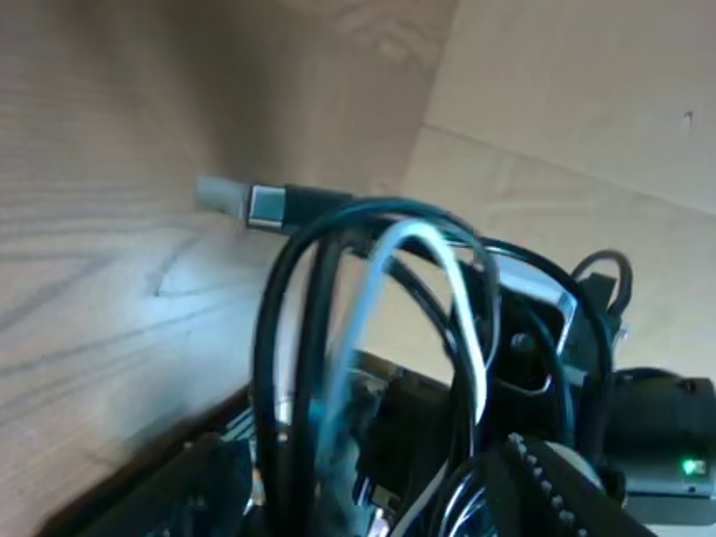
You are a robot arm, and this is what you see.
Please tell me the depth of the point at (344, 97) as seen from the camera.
Somewhere near 56.5 cm.
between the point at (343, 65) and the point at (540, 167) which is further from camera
The point at (540, 167) is deeper.
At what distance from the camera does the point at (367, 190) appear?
It's roughly 74.6 cm from the lens.
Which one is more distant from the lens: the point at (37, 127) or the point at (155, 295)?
I think the point at (155, 295).
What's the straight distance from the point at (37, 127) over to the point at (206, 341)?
I'd say 26.3 cm.
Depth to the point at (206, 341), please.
48.6 cm.
